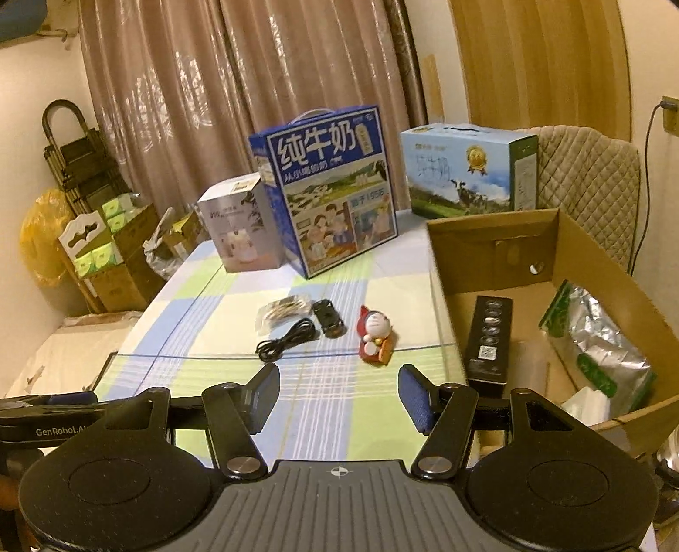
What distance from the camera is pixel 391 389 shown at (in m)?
0.37

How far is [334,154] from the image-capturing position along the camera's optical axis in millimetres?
542

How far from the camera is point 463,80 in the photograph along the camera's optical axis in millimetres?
613

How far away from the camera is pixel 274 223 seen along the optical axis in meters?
0.64

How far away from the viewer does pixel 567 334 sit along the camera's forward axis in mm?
300

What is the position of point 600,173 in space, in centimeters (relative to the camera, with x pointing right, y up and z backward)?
(65.4, 26.8, -59.6)

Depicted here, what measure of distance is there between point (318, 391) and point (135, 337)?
0.44m

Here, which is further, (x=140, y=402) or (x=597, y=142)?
(x=597, y=142)

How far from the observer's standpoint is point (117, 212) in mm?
1332

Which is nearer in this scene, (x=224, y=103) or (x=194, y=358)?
(x=194, y=358)

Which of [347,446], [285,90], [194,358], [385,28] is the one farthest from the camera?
[285,90]

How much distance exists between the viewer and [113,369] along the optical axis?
499mm

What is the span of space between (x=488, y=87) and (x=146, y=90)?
5.762 ft

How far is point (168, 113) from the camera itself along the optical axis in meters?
1.47

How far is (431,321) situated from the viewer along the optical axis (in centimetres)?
45.5

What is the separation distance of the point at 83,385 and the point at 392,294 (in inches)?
45.45

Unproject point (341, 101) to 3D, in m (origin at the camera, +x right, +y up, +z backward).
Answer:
(0.012, 0.835, -1.407)

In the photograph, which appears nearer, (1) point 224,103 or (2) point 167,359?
(2) point 167,359

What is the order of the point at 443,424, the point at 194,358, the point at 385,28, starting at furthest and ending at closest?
the point at 385,28, the point at 194,358, the point at 443,424

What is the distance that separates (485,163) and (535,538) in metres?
0.59

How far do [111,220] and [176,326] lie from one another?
120.5cm

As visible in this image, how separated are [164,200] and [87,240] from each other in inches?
23.31

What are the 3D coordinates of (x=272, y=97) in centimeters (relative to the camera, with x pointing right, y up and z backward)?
(-33.2, 89.8, -144.5)
